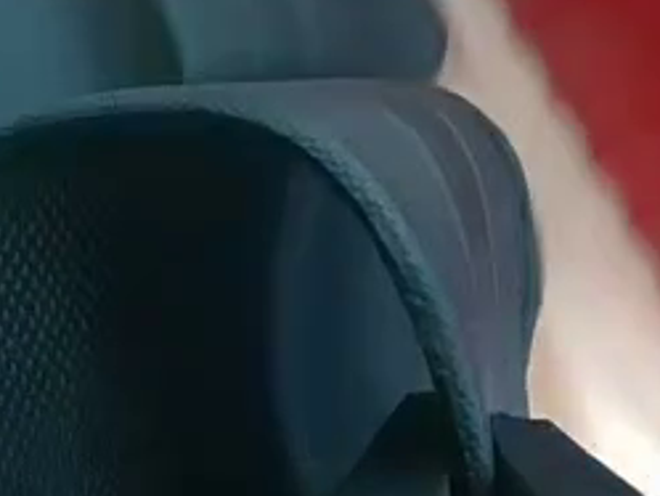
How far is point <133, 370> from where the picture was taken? It's roughly 12.9 cm from the lens.
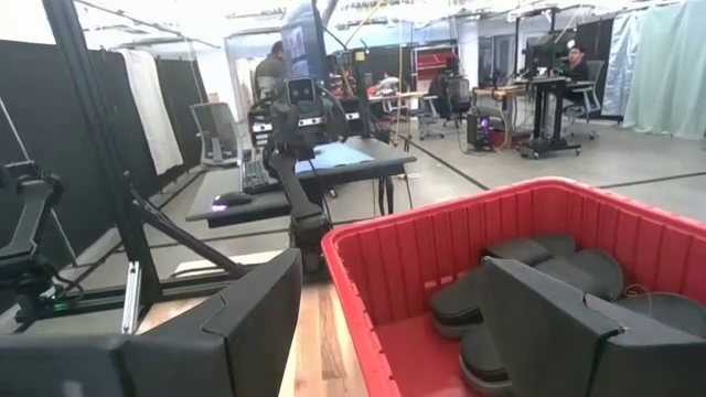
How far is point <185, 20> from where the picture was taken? It's roughly 464.1 cm from the lens.
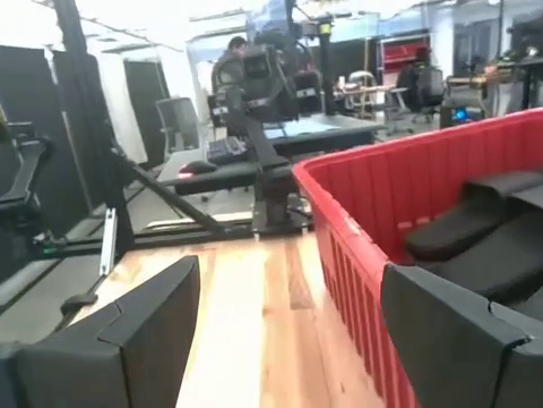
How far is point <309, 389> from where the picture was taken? It's roughly 41.0 cm from the lens.
